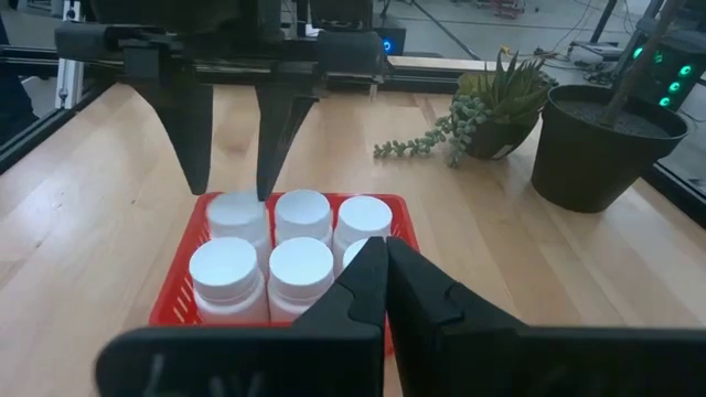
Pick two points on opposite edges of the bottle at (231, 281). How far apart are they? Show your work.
Actual size ≈ 3.7 cm
Edges: (193, 289), (263, 276)
Size in the image = √((263 - 193)² + (289 - 276)²) = 71 px
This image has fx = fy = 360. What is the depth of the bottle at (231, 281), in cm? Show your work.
Distance = focal length · actual size / size in the image = 360 · 3.7 / 71 = 18.8 cm
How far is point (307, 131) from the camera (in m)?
0.471
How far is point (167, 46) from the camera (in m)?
0.200
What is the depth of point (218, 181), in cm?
37.4
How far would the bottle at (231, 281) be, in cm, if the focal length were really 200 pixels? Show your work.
Distance = focal length · actual size / size in the image = 200 · 3.7 / 71 = 10.4 cm
